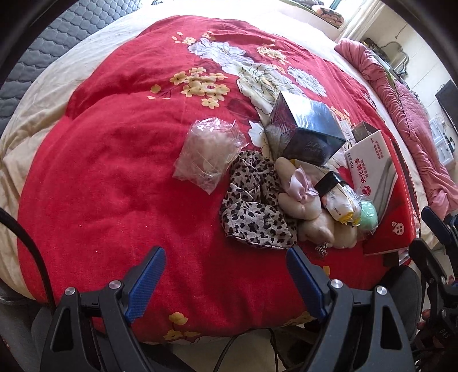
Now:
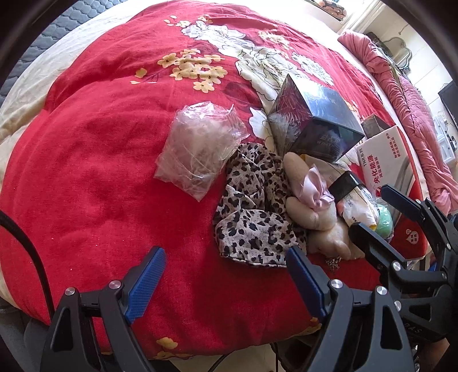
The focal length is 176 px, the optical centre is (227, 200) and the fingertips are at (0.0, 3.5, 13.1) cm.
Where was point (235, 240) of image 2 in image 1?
[237, 223]
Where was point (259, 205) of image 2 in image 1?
[256, 199]
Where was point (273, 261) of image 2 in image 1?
[268, 243]
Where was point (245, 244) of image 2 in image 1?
[245, 227]
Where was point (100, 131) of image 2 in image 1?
[125, 138]
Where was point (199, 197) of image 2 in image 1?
[209, 191]
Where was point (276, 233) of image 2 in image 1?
[270, 220]
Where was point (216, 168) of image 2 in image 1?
[222, 169]
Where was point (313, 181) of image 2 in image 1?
[299, 179]
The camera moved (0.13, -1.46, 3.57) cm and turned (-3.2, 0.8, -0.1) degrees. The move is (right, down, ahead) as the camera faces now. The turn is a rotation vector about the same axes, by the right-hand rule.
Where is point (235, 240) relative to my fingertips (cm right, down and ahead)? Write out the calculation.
Same point in image 1: (237, 223)
Lens distortion: small
Without the rotation = (237, 223) rotated by (3.2, -0.8, 0.1) degrees = (234, 213)
Parallax in y = 213 - 240 = -27 px
Pixels from centre = 213 - 200 = 13 px
Depth = (focal length * move down - pixels from centre * move ahead) / parallax = (176 * (-1.46) - 13 * 3.57) / (-27) = (-256.96 - 46.41) / (-27) = -303.37 / (-27) = 11.2 cm
Right of the camera = (x - centre x) * depth / focal length = (235 - 227) * 11.2 / 176 = 0.5 cm
Down from the camera = (y - centre y) * depth / focal length = (240 - 200) * 11.2 / 176 = 2.5 cm
Offset = (right, down, depth) - fingertips = (0.5, 2.5, 11.2) - (0.0, 3.5, 13.1) = (0.5, -1.0, -1.9) cm
Between the fingers? maybe
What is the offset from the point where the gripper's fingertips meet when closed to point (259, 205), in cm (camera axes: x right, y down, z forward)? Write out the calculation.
Same point in image 1: (256, 199)
Lens distortion: small
Without the rotation = (256, 199) rotated by (3.2, -0.8, 0.1) degrees = (254, 189)
Parallax in y = 189 - 205 = -16 px
Pixels from centre = 189 - 200 = -11 px
Depth = (focal length * move down - pixels from centre * move ahead) / parallax = (176 * (-1.46) - (-11) * 3.57) / (-16) = (-256.96 - (-39.27)) / (-16) = -217.69 / (-16) = 13.6 cm
Right of the camera = (x - centre x) * depth / focal length = (259 - 227) * 13.6 / 176 = 2.5 cm
Down from the camera = (y - centre y) * depth / focal length = (205 - 200) * 13.6 / 176 = 0.4 cm
Offset = (right, down, depth) - fingertips = (2.5, 0.4, 13.6) - (0.0, 3.5, 13.1) = (2.5, -3.1, 0.5) cm
Between the fingers? no
